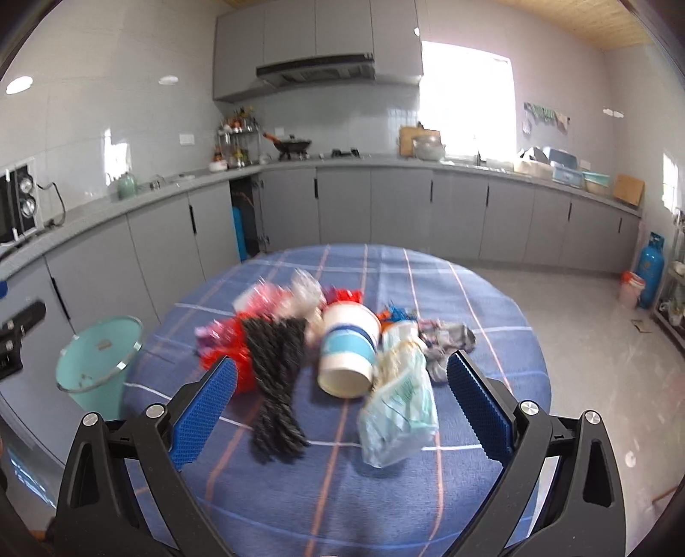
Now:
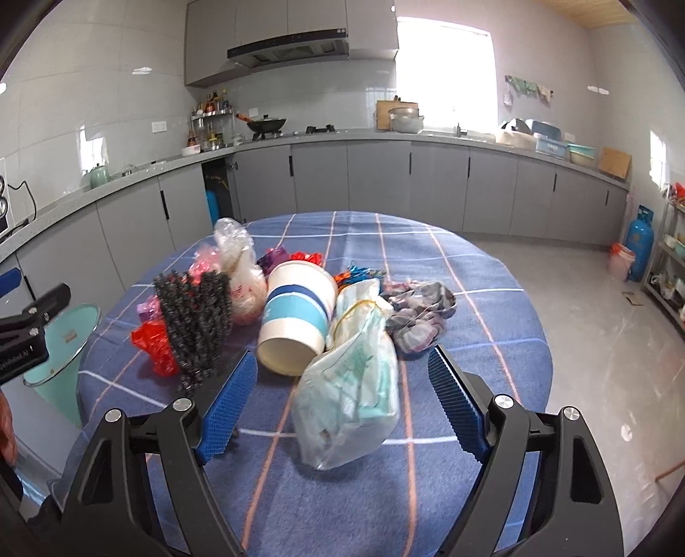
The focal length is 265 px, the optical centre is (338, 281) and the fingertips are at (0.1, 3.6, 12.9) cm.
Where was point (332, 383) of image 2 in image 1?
[387, 405]
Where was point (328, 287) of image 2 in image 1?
[374, 325]
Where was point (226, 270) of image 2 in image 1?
[301, 314]
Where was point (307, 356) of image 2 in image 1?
[362, 383]
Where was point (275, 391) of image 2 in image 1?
[329, 410]
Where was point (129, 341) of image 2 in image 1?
[194, 363]
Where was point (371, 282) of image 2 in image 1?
[411, 325]
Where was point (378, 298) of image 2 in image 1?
[418, 339]
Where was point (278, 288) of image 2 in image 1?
[335, 326]
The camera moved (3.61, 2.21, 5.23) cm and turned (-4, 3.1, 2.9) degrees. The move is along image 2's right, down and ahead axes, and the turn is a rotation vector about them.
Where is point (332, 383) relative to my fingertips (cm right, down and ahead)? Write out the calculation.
Same point in image 1: (387, 405)
Lens distortion: too large to triangulate
Depth by eye ≈ 12.7 cm
Right of the camera ≈ -0.3 cm
Down from the camera ≈ 5.1 cm
Offset = (right, down, depth) − fingertips = (-0.3, 5.1, 12.7) − (0.1, 3.6, 12.9) = (-0.4, 1.5, -0.2) cm
If I closed now, would that point be between the fingertips? maybe
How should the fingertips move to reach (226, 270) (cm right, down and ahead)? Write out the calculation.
Same point in image 1: (301, 314)
Lens distortion: too large to triangulate
Depth by eye ≈ 17.1 cm
Right of the camera ≈ -7.8 cm
Down from the camera ≈ -0.8 cm
Offset = (right, down, depth) − fingertips = (-7.8, -0.8, 17.1) − (0.1, 3.6, 12.9) = (-7.9, -4.4, 4.2) cm
If I closed now, would that point be between the fingertips? no
